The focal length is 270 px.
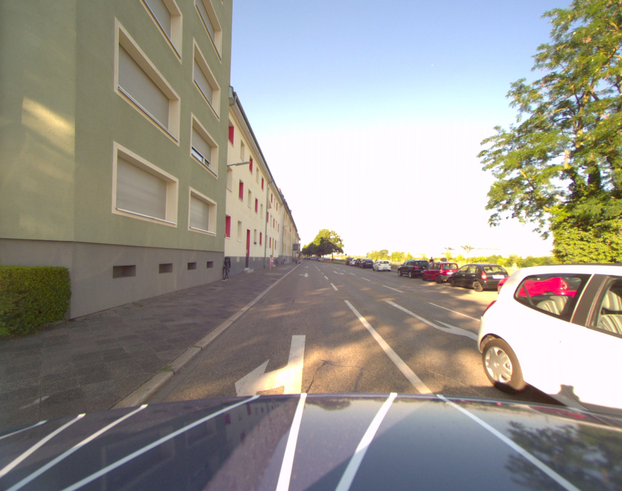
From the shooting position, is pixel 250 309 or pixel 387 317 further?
pixel 250 309

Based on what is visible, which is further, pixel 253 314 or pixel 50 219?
pixel 253 314

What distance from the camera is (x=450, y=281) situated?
17.3 meters

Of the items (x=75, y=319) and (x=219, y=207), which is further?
(x=219, y=207)

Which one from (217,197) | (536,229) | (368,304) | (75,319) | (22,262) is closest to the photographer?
(22,262)

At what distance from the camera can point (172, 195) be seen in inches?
364

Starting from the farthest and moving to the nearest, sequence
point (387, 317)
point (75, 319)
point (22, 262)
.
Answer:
point (387, 317) > point (75, 319) > point (22, 262)

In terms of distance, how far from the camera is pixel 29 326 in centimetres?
421

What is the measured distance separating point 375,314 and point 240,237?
14.4 m

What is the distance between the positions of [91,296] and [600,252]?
21.7m

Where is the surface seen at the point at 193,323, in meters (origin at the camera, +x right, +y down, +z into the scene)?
(-2.86, 1.89, 6.22)

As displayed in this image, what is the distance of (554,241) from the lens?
52.6 feet

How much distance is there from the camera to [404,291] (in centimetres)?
1376

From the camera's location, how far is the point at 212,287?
1222cm

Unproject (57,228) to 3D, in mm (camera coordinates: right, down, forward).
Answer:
(-4936, -330, 5039)

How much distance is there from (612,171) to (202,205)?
20.0 meters

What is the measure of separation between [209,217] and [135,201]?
5.55 m

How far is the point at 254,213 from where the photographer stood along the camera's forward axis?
24.1 m

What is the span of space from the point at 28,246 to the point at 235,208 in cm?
1326

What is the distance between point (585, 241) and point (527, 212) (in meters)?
4.95

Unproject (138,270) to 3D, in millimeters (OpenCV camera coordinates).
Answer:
(-4887, 707, 7307)

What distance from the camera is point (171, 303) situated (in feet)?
27.0

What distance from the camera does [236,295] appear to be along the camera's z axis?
1066 centimetres
